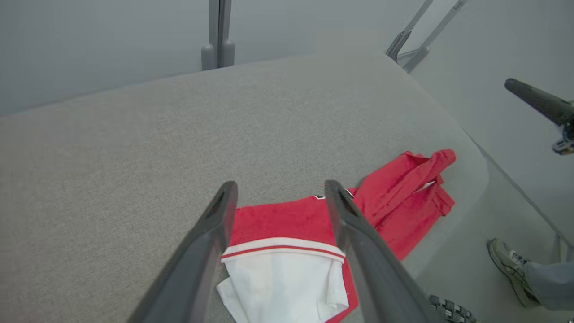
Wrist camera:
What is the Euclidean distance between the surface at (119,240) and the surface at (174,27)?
20.9 inches

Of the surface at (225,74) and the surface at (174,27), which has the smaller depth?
the surface at (225,74)

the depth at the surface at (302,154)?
14.5 inches

